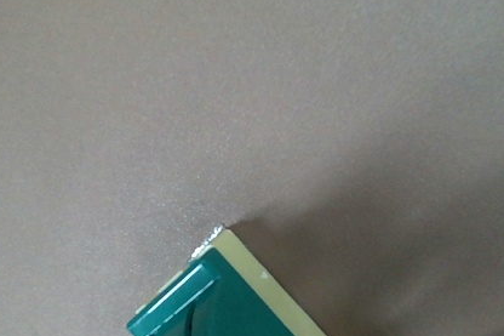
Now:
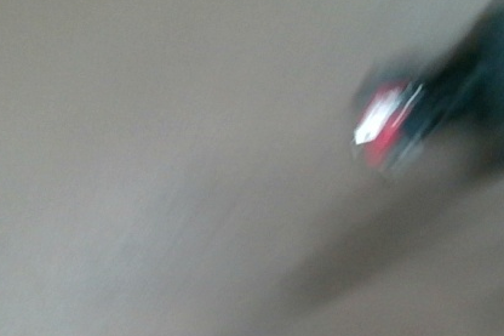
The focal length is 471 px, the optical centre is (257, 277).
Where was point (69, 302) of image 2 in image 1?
out of view
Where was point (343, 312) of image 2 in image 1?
out of view
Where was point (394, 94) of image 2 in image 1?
out of view
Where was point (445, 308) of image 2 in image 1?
out of view
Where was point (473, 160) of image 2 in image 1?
out of view
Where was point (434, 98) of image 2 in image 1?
out of view
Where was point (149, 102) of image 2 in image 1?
out of view
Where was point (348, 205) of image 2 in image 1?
out of view
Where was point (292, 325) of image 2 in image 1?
out of view
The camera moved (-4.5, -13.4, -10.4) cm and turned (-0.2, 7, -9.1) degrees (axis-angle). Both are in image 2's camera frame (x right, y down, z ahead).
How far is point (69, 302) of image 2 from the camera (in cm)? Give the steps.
In image 1: out of view, so can't triangulate
Depth by eye ≈ 25.3 cm
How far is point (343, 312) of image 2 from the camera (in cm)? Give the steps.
In image 1: out of view, so can't triangulate
Depth by eye ≈ 21.4 cm
